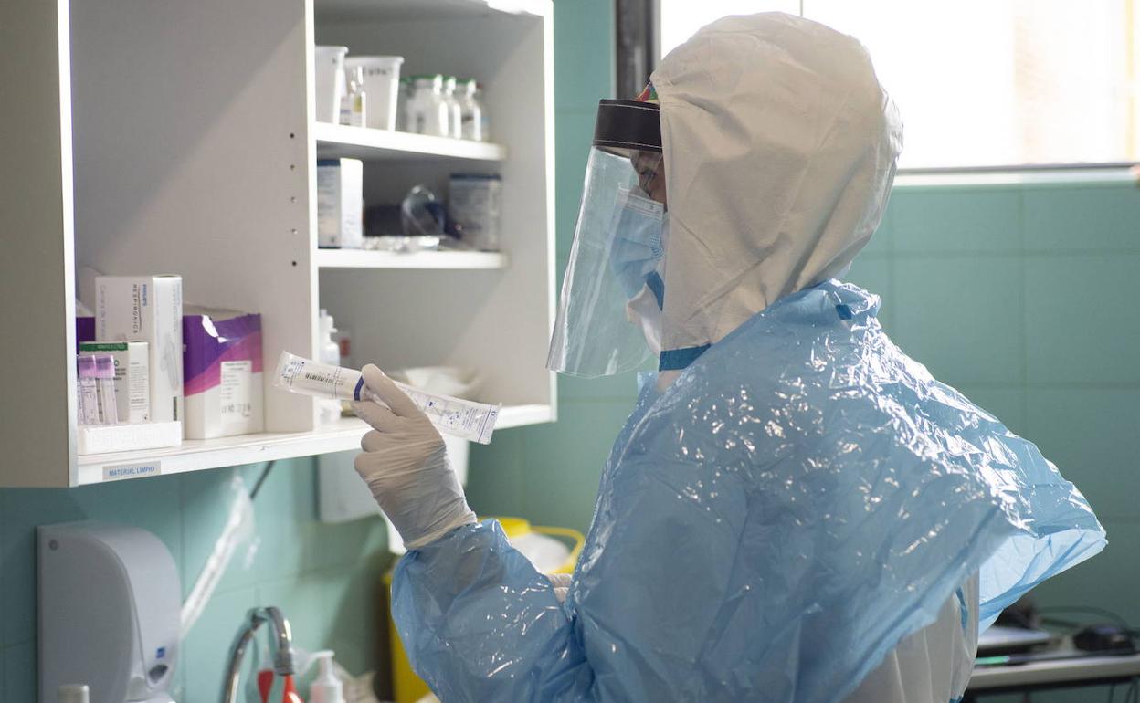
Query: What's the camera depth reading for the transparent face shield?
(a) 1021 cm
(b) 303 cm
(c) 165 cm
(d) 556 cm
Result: c
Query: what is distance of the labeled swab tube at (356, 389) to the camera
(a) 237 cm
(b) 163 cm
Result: b
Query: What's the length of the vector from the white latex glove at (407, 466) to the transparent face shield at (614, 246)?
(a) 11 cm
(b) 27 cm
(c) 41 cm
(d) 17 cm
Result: b
